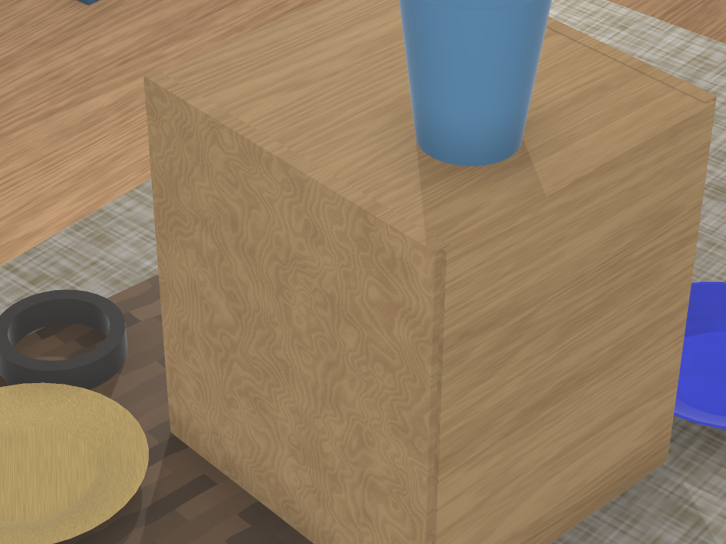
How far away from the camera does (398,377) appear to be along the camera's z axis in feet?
3.56

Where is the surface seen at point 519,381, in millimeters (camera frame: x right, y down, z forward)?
(95, 67, 1124)

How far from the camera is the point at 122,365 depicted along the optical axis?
1396 mm

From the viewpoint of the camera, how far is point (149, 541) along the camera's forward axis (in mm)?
1245

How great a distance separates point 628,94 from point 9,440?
1.659 feet

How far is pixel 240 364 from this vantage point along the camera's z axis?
48.00 inches

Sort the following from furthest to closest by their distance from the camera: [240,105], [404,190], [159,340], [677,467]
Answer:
[159,340] > [677,467] > [240,105] > [404,190]

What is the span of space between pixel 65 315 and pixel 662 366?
0.47 m

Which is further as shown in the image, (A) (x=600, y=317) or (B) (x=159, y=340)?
(B) (x=159, y=340)

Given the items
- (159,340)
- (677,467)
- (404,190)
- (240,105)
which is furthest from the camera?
(159,340)

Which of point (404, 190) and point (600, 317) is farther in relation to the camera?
point (600, 317)

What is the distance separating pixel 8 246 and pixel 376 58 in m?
1.53

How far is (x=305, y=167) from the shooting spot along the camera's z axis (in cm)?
107.7

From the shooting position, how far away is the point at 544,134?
110.8 cm

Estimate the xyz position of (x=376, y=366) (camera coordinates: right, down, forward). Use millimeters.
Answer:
(8, 56, 1098)

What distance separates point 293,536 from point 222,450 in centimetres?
8.2

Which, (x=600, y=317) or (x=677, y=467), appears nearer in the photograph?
(x=600, y=317)

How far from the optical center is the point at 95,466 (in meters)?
1.30

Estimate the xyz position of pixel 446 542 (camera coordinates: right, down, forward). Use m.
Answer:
(0.052, 0.167, 1.148)

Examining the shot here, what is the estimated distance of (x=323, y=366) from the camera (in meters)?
1.14

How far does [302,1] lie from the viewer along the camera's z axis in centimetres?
322.1

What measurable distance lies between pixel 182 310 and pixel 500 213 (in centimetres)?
29.3

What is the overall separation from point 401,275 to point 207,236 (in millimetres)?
188
